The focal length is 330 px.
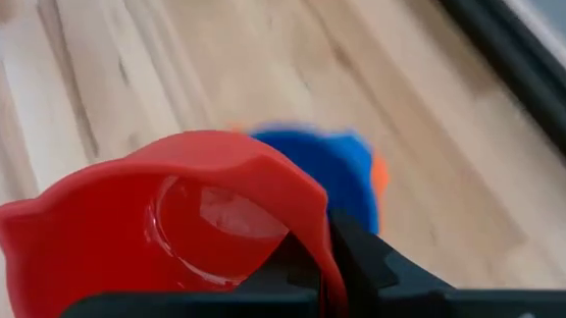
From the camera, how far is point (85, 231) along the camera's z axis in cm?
9.7

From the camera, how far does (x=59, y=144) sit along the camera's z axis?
24.2 centimetres

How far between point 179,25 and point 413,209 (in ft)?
0.66

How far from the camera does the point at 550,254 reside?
0.522ft

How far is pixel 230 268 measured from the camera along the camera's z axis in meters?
0.12

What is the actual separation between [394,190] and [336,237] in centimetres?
11.0

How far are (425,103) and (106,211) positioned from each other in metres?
0.17

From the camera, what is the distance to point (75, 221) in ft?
0.31

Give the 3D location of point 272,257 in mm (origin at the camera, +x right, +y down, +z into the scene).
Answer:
(-2, 21, 71)

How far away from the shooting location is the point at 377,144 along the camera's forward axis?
19.1 cm

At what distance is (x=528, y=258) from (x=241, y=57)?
204 mm

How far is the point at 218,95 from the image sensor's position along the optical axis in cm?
22.2

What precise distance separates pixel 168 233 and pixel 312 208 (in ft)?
0.20

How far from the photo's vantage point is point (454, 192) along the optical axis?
0.576ft

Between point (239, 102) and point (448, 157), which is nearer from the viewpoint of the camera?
point (448, 157)

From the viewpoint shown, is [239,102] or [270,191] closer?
[270,191]

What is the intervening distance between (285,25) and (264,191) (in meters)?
0.17

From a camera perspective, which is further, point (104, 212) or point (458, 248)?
point (458, 248)

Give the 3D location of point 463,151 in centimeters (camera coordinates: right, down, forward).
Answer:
(10.0, -0.4, 17.9)

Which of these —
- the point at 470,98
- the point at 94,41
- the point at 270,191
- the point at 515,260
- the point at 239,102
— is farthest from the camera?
the point at 94,41

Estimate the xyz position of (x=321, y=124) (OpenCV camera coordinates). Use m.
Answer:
(0.024, -0.021, 0.201)

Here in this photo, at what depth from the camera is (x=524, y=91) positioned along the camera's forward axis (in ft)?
0.57

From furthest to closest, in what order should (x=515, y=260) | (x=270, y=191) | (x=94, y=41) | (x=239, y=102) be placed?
(x=94, y=41), (x=239, y=102), (x=515, y=260), (x=270, y=191)
